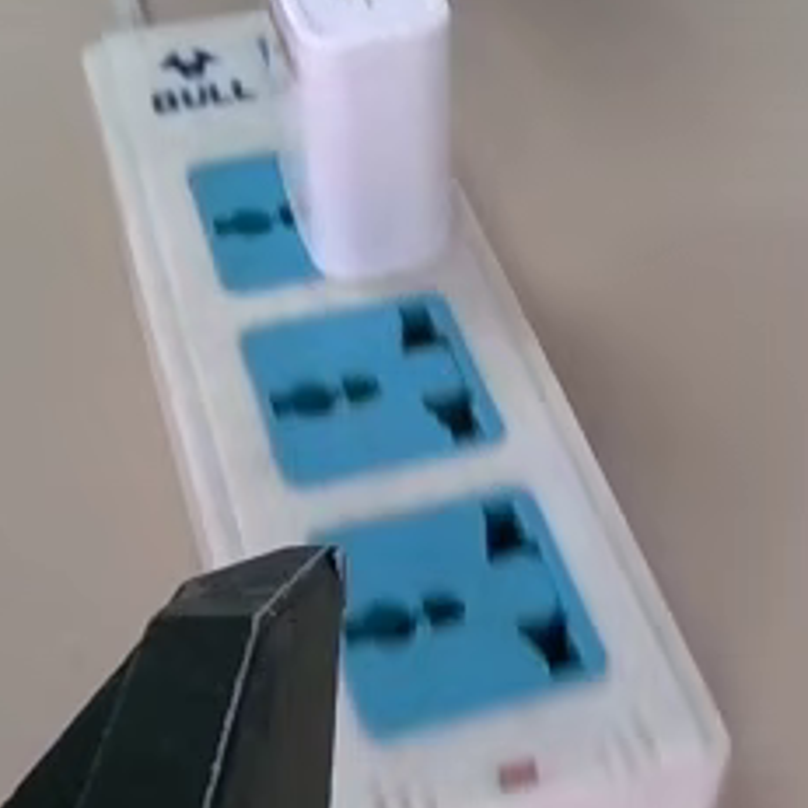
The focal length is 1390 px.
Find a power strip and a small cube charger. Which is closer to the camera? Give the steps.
Power strip: at (529, 722), depth ≈ 17.0 cm
Small cube charger: at (358, 1), depth ≈ 19.6 cm
Depths: 17.0 < 19.6
Answer: power strip
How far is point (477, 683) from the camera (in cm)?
17.3
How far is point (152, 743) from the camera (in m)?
0.069
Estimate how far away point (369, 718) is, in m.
0.169
